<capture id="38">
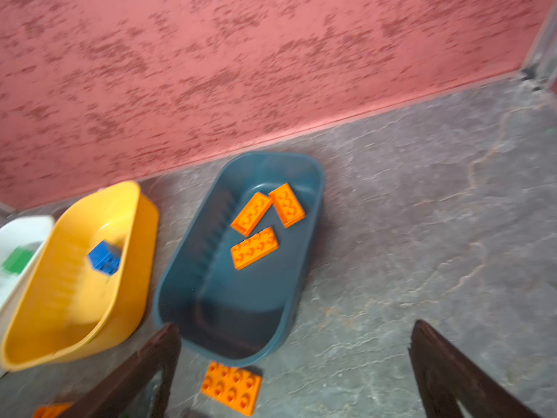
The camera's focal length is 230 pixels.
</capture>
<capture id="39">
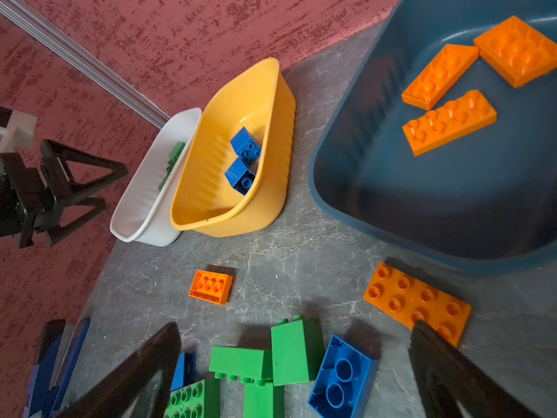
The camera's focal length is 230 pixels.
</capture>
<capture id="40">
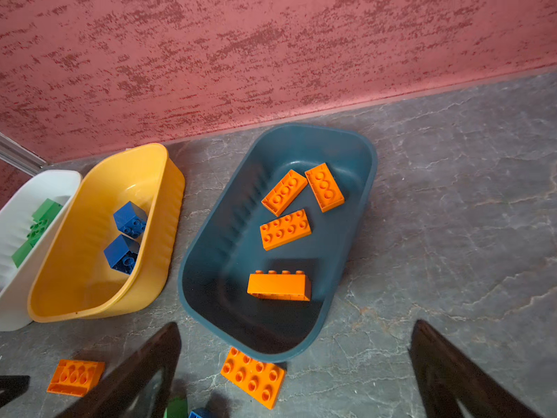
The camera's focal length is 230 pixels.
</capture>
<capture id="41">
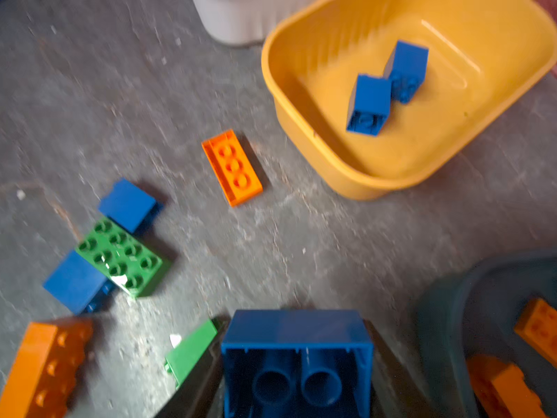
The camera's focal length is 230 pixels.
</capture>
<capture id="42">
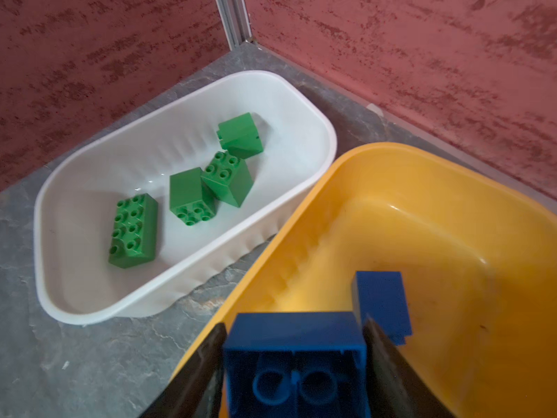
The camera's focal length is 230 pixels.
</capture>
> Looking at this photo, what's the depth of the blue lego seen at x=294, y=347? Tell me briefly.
76 mm from the camera.
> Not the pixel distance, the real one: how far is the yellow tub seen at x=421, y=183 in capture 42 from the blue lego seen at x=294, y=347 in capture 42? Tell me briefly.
My estimate is 168 mm.
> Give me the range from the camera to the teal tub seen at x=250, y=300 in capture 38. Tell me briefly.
306 mm, roughly.
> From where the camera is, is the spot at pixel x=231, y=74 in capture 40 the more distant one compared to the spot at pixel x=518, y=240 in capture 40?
Yes
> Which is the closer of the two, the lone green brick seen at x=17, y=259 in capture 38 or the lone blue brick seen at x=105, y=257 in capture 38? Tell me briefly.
The closer one is the lone blue brick.
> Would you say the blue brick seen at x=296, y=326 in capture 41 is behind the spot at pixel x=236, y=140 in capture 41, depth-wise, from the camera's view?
No
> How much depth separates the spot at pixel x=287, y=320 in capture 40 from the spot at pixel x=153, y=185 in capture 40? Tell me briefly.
My estimate is 181 mm.
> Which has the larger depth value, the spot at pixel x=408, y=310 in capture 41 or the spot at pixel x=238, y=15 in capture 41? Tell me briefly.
The farther one is the spot at pixel x=238, y=15 in capture 41.
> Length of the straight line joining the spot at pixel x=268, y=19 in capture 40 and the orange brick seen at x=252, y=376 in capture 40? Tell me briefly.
Just about 406 mm.
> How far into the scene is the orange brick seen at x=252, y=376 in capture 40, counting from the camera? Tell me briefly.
I'd say 241 mm.
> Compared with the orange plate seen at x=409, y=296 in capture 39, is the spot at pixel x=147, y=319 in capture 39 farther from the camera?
Yes
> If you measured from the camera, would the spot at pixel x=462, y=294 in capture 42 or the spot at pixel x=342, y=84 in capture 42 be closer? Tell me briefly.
Looks like the spot at pixel x=462, y=294 in capture 42.
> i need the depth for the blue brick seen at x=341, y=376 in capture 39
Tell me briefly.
About 165 mm from the camera.
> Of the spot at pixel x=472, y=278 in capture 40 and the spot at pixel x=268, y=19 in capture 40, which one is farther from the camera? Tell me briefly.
That's the spot at pixel x=268, y=19 in capture 40.
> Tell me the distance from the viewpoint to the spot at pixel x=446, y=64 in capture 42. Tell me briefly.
Maybe 222 mm.
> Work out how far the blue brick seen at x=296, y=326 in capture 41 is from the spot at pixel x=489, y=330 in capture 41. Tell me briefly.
About 203 mm apart.
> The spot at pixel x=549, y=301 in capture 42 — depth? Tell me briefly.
Its depth is about 135 mm.
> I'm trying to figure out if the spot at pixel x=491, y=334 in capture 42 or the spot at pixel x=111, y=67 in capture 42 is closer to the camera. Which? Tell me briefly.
The spot at pixel x=491, y=334 in capture 42, I think.
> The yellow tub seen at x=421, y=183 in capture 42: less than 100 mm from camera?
No
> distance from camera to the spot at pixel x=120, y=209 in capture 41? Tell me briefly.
205 mm.
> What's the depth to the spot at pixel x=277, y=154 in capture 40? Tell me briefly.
343 mm or so.
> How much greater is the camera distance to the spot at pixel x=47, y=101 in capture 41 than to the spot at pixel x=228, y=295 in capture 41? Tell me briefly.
55 mm farther.
